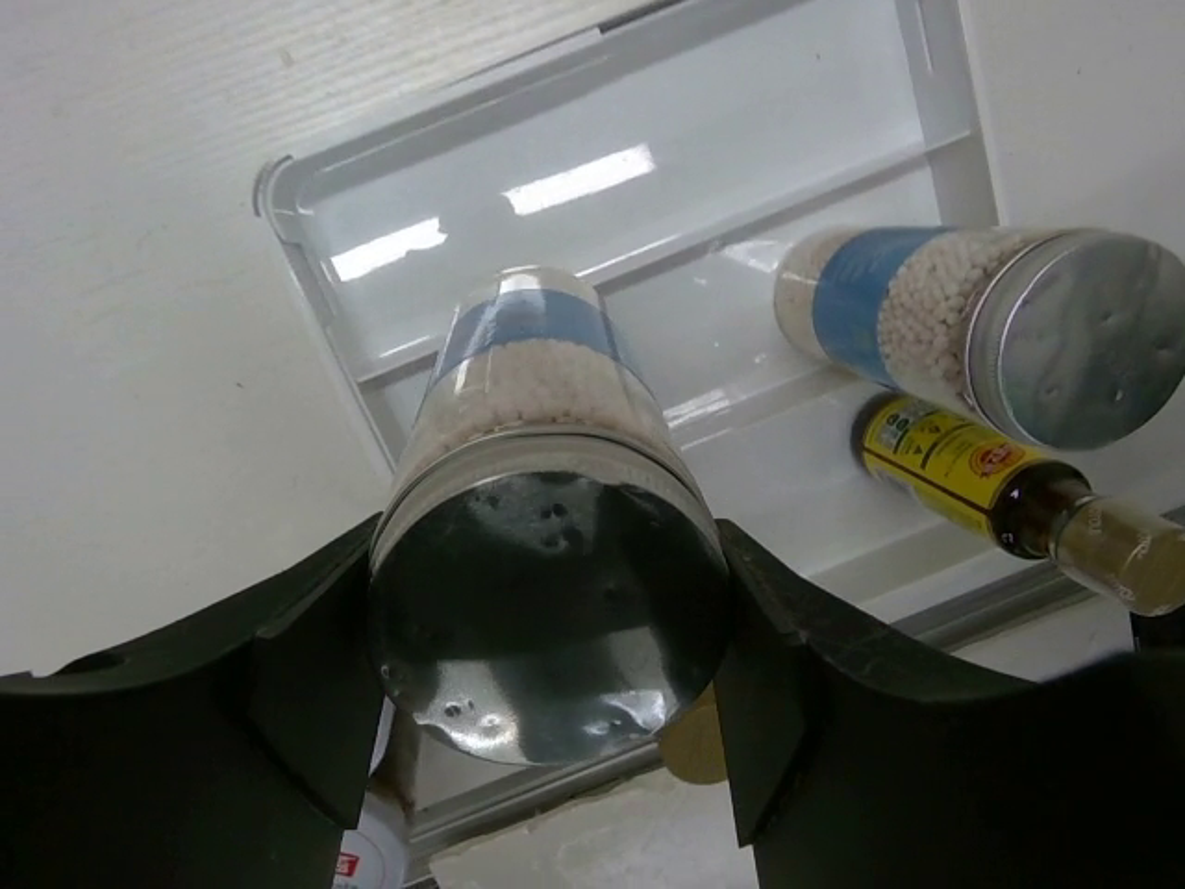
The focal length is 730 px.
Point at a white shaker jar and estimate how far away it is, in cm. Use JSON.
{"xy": [537, 556], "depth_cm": 10.9}
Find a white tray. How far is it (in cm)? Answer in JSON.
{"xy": [611, 112], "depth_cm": 29.5}
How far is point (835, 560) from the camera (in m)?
0.368
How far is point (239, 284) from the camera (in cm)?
30.5
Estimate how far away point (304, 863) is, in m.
0.097
